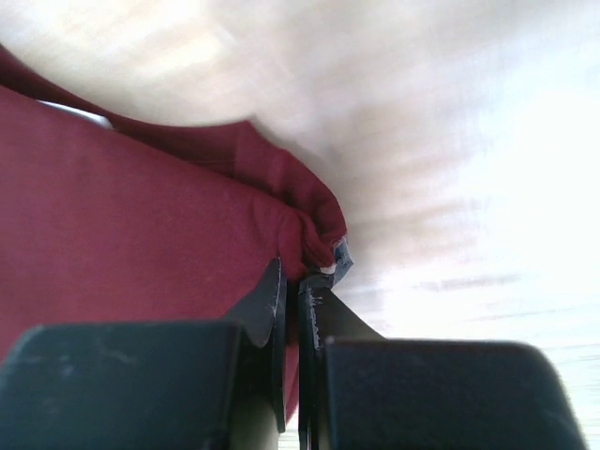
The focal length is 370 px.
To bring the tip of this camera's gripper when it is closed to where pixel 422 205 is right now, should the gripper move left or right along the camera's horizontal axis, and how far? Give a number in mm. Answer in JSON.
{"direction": "right", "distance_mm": 53}

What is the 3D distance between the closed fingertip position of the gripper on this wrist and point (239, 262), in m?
0.034

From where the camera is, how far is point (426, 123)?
0.141 m

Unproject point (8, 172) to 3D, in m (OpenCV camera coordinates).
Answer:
(-0.153, -0.028, 0.190)

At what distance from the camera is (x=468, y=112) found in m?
0.135

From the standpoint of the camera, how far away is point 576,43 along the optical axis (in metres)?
0.120

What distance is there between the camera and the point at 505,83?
0.129m

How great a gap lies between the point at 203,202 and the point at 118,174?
46mm

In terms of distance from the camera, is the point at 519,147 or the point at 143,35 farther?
the point at 143,35

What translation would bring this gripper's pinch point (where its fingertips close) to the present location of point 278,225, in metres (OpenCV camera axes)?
(-0.007, -0.018, 0.004)

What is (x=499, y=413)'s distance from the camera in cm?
3.0

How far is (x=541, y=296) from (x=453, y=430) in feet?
0.490

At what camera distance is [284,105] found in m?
0.154

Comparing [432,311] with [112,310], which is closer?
[432,311]

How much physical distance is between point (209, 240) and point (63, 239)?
3.55 inches

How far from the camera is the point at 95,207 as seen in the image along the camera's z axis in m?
0.186

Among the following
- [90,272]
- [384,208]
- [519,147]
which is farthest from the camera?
[90,272]

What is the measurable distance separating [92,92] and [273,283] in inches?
5.53

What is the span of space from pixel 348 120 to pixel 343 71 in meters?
0.019

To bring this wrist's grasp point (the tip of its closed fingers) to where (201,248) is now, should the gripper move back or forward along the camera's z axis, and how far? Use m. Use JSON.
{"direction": "forward", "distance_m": 0.027}

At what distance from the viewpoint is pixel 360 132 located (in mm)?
149

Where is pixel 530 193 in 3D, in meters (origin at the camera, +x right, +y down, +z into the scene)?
(0.087, -0.012, 0.139)

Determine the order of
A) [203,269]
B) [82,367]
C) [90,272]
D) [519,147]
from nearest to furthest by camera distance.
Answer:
[82,367], [519,147], [203,269], [90,272]

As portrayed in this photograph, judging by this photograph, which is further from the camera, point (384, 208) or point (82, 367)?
point (384, 208)

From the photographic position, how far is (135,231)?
183 mm

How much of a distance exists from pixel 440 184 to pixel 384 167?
2.3cm

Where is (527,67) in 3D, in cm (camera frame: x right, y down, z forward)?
(7.8, -5.5, 12.6)
